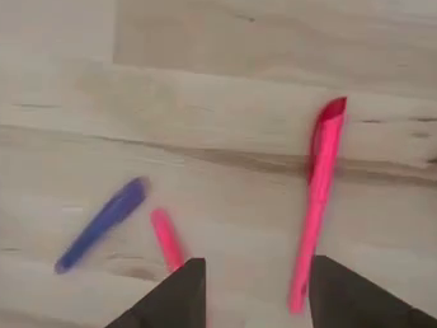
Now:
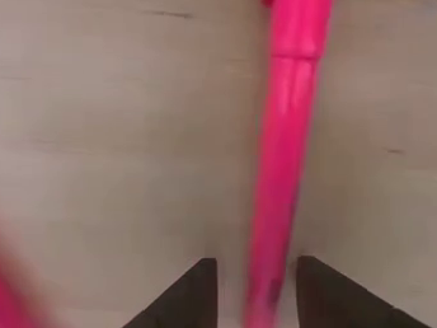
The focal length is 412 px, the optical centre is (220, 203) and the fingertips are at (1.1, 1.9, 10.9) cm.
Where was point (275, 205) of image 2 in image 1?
[307, 250]
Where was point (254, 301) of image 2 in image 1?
[294, 292]
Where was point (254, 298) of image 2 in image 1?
[294, 290]
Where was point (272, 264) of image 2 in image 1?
[303, 277]
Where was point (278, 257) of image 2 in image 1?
[306, 275]
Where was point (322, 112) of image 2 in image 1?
[326, 220]
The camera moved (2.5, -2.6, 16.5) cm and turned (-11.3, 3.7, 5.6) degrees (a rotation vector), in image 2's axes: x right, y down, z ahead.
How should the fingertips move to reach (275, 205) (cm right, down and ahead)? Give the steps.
In image 1: (307, 250)
Lens distortion: small
Without the rotation = (307, 250) rotated by (11.3, -3.7, -5.6) degrees = (280, 161)
Shift in y = 161 - 205 = -44 px
Pixels from centre = 161 - 203 = -42 px
Depth = (focal length × move down - pixels from centre × move ahead) / shift = (412 × (-2.6) - (-42) × 16.5) / (-44) = (-1071.2 - (-693)) / (-44) = -378.2 / (-44) = 8.6 cm
Right of the camera = (x - centre x) × depth / focal length = (275 - 220) × 8.6 / 412 = 1.1 cm
Down from the camera = (y - centre y) × depth / focal length = (205 - 203) × 8.6 / 412 = 0.0 cm
Offset = (right, down, depth) - fingertips = (1.1, 0.0, 8.6) - (1.1, 1.9, 10.9) = (0.0, -1.9, -2.3) cm
Between the fingers? no
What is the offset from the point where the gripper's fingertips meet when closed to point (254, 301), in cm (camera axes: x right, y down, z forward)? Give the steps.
In image 1: (294, 292)
Lens distortion: small
Without the rotation = (294, 292) rotated by (11.3, -3.7, -5.6) degrees = (270, 203)
Shift in y = 203 - 301 = -98 px
Pixels from centre = 203 - 203 = 0 px
Depth = (focal length × move down - pixels from centre × move ahead) / shift = (412 × (-2.6) - 0 × 16.5) / (-98) = (-1071.2 - 0) / (-98) = -1071.2 / (-98) = 10.9 cm
Right of the camera = (x - centre x) × depth / focal length = (254 - 220) × 10.9 / 412 = 0.9 cm
Down from the camera = (y - centre y) × depth / focal length = (301 - 203) × 10.9 / 412 = 2.6 cm
Offset = (right, down, depth) - fingertips = (0.9, 2.6, 10.9) - (1.1, 1.9, 10.9) = (-0.2, 0.7, 0.0) cm
Between the fingers? yes
